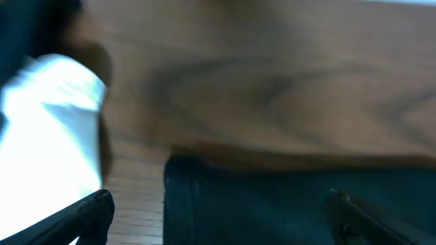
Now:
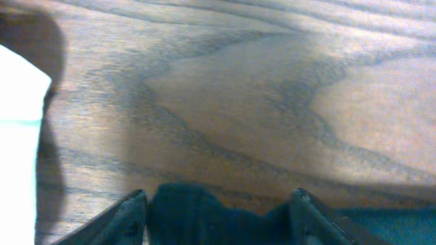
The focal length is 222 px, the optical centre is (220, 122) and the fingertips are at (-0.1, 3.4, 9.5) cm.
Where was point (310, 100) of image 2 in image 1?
[270, 100]
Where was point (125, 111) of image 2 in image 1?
[149, 106]
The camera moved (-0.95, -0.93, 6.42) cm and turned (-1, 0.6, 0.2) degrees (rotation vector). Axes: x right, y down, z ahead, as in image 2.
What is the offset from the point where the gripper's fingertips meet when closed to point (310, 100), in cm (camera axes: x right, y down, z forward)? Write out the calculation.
In image 1: (270, 100)
Lens distortion: small
Corrected for the turn = (270, 100) rotated by (1, -0.6, -0.2) degrees = (268, 96)
Parallax in x = 268 - 310 = -42 px
Pixels from centre = 268 - 220 = 48 px
Depth = (focal length * move right - pixels from centre * move ahead) / parallax = (222 * (-0.95) - 48 * 6.42) / (-42) = (-210.9 - 308.16) / (-42) = -519.06 / (-42) = 12.4 cm
Right of the camera = (x - centre x) * depth / focal length = (310 - 220) * 12.4 / 222 = 5.0 cm
Down from the camera = (y - centre y) * depth / focal length = (100 - 122) * 12.4 / 222 = -1.2 cm
From the fingertips = (right, down, depth) - fingertips = (5.0, -1.2, 12.4) - (-0.1, 3.4, 9.5) = (5.1, -4.6, 2.9) cm
Between the fingers? no
